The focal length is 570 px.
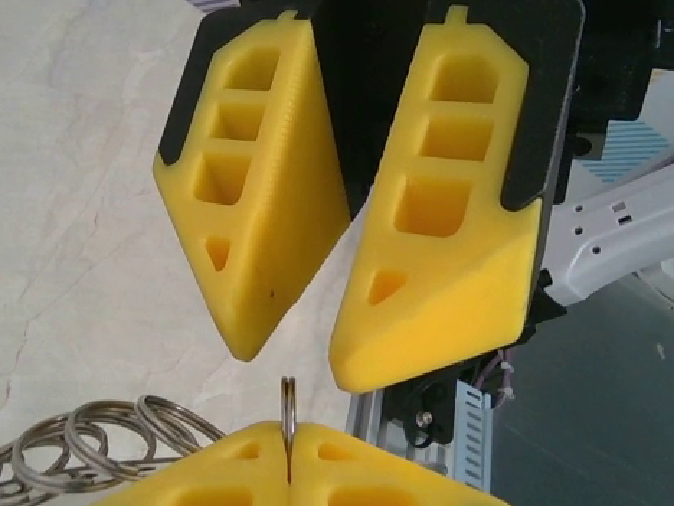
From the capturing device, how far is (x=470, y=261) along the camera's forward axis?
0.274ft

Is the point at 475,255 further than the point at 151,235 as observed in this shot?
No

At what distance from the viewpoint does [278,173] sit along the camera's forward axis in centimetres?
10.3

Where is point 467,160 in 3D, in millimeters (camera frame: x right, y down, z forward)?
(20, -14, 89)

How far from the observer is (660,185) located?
40.4 cm

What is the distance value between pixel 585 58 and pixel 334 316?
38.8cm

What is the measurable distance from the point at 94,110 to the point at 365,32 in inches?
15.58

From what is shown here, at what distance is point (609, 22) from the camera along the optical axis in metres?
0.125

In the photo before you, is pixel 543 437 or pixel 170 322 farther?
pixel 543 437

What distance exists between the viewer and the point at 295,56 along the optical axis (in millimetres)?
107

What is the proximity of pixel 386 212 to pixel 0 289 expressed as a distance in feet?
1.137

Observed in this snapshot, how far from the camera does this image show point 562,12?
9.5 cm

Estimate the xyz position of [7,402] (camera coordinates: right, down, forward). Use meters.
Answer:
(-0.197, 0.090, 0.322)

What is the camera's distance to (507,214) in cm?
8.5

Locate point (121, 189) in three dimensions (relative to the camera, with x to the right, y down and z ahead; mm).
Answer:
(-172, -51, 437)

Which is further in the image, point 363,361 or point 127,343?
point 127,343

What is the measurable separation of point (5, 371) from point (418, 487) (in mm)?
338

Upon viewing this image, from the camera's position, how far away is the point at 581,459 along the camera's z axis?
0.594 metres

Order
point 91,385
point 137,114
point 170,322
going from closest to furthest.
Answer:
point 91,385, point 170,322, point 137,114

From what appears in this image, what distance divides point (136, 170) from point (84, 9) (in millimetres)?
184

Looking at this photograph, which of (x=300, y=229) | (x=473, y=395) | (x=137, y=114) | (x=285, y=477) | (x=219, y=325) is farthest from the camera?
(x=473, y=395)

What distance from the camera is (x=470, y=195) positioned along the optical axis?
3.43 inches
